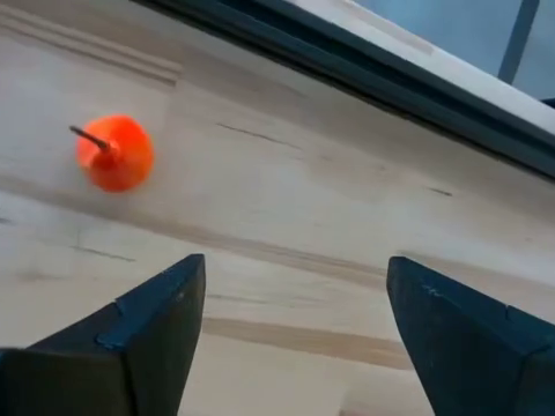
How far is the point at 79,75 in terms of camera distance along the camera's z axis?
0.16 meters

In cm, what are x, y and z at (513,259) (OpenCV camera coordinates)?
(15.7, 3.4, 25.5)

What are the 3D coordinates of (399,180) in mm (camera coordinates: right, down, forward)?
(69, -15, 217)

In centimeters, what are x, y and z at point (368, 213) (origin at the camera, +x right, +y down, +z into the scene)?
(5.1, 0.3, 21.3)

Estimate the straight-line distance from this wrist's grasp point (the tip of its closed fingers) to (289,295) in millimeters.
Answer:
98

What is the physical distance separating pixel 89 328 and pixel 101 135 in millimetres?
99

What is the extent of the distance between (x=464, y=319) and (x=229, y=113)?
14.0cm

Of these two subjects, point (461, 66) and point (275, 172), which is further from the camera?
point (461, 66)

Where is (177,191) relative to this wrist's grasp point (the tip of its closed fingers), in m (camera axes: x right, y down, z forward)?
(-0.053, -0.028, 0.068)

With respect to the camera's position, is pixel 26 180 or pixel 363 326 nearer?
pixel 26 180

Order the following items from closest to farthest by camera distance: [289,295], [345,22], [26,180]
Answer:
[26,180]
[345,22]
[289,295]

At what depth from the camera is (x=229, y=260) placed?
190 mm

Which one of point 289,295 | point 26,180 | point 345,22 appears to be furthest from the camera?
point 289,295

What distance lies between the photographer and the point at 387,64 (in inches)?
7.29

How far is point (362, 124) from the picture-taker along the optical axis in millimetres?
205

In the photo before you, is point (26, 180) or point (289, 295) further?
point (289, 295)

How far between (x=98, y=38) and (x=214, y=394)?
0.18m

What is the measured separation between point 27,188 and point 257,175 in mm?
104

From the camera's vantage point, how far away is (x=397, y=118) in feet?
0.69

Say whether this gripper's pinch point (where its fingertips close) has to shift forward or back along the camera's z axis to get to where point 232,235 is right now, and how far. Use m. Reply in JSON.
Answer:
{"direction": "forward", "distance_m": 0.079}

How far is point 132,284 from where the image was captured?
6.92 inches

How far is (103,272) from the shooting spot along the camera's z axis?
171 millimetres

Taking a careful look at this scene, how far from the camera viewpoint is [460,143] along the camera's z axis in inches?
8.95

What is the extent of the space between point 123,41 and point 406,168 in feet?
0.53

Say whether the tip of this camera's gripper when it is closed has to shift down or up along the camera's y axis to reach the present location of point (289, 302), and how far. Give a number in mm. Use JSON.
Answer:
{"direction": "down", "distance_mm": 31}

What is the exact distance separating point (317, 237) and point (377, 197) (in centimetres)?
4.2

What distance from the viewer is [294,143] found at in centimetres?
19.4
